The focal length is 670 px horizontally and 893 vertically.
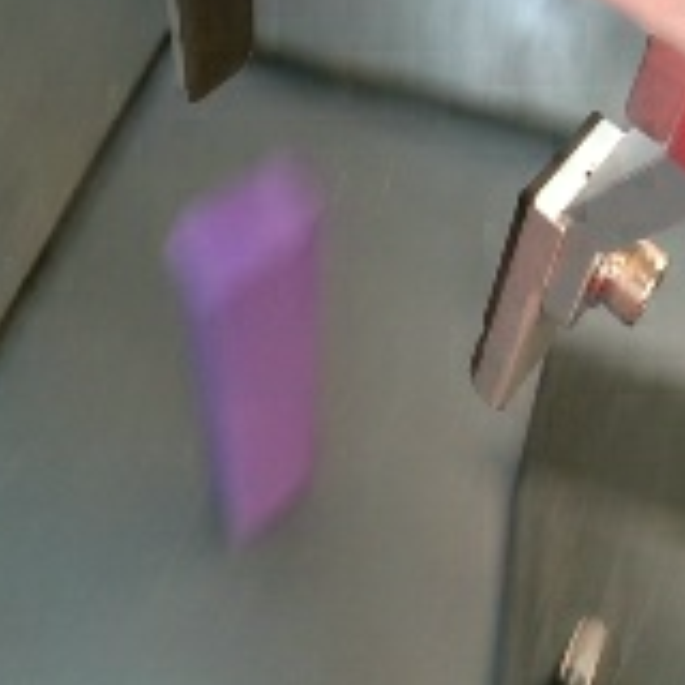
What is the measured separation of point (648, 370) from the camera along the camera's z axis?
0.232m

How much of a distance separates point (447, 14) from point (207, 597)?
0.780 ft

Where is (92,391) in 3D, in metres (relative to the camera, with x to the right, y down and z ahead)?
(-0.098, 0.014, 0.257)

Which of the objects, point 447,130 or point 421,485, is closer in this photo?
point 421,485

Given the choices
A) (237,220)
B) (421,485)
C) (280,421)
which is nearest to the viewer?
(237,220)

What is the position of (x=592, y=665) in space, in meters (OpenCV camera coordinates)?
(0.076, 0.074, 0.209)

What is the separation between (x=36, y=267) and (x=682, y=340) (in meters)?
0.275

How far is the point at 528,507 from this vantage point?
0.784 ft

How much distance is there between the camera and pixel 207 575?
0.744ft

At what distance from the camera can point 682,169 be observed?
94mm

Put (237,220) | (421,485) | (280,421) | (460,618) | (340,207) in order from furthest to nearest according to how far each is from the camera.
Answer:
(340,207), (421,485), (460,618), (280,421), (237,220)

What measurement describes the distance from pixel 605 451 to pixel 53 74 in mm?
258

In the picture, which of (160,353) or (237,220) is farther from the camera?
(160,353)

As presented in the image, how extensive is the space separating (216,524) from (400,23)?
0.211m

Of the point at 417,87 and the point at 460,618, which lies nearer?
the point at 460,618

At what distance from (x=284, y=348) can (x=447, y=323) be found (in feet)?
0.376

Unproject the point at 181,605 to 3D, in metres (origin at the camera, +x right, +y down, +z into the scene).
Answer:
(-0.054, 0.066, 0.222)

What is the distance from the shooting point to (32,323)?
0.269m

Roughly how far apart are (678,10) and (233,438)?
0.149 meters

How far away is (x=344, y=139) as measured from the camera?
0.333 metres

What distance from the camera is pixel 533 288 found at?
118 mm

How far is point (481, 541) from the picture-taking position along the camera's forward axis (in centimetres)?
24.0

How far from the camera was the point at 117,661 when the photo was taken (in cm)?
21.2
